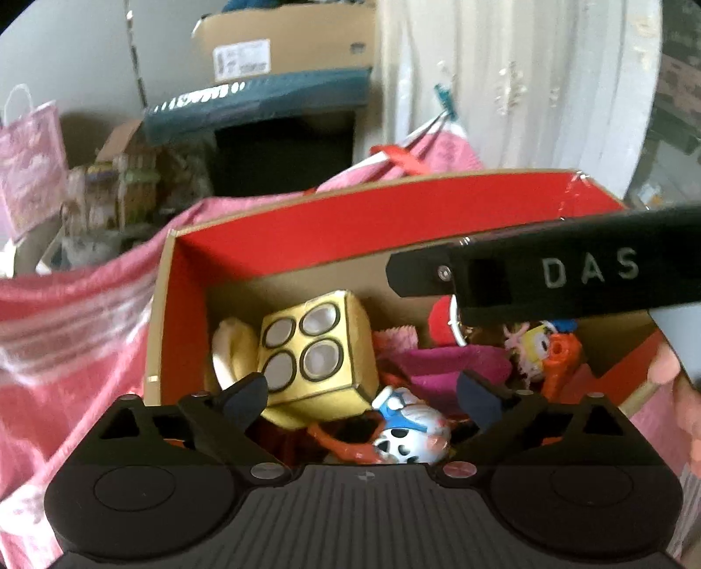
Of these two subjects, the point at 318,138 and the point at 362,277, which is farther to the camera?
the point at 318,138

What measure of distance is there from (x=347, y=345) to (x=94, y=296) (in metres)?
0.354

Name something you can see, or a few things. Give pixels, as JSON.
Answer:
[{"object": "orange toy", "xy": [561, 359]}, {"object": "pink striped cloth", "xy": [66, 333]}]

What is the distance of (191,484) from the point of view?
0.166 ft

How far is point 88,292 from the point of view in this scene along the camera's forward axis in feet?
1.021

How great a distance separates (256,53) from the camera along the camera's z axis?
37.5 centimetres

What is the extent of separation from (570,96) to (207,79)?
0.699 meters

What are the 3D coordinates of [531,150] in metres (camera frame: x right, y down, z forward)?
(0.306, -0.266, 0.495)

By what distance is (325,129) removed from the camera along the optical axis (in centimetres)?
58.4

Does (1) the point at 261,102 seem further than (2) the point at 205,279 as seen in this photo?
Yes

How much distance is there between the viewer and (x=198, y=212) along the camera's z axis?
423 millimetres

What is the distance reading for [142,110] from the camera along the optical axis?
600 mm

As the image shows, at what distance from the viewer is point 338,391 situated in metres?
0.248

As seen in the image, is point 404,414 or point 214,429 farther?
point 404,414

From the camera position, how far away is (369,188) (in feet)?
0.951

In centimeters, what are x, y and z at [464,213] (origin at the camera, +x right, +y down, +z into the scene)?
(11.2, -9.2, 34.3)

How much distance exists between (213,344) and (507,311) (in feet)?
0.873

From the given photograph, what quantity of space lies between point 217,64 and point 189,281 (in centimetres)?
35.6
